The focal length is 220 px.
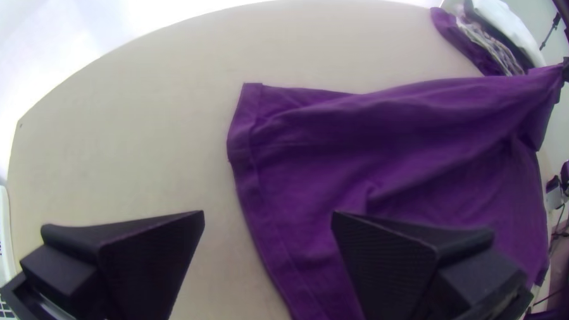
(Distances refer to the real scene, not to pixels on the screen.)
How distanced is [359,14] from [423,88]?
0.770ft

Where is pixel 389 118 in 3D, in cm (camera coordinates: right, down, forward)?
(8.3, -3.2, 15.6)

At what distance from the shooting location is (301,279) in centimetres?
12.5

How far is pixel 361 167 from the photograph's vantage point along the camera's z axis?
0.521ft

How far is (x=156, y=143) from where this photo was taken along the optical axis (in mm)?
158

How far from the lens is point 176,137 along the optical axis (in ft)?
0.53

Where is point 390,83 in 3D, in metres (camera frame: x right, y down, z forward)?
(0.127, -0.090, 0.227)

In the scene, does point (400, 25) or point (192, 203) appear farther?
point (400, 25)

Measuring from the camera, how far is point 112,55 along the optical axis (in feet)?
0.67

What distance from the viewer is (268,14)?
0.26m

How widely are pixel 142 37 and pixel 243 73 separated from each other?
0.18 metres

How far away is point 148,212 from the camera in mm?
134

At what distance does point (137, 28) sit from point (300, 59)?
33.6cm

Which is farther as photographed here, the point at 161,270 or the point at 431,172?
the point at 431,172

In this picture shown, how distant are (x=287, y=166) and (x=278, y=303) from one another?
0.313 ft

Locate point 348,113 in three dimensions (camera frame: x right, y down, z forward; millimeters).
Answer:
(48, -34, 154)

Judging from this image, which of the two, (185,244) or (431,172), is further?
(431,172)

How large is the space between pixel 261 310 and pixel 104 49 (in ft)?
1.59

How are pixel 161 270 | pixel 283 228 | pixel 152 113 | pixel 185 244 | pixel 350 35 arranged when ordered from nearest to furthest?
pixel 161 270 → pixel 185 244 → pixel 283 228 → pixel 152 113 → pixel 350 35

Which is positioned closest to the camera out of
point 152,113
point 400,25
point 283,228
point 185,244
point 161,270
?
point 161,270

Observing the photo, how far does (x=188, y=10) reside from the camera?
0.33 m

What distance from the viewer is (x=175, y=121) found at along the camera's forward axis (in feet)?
0.56

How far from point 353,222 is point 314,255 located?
5.3cm
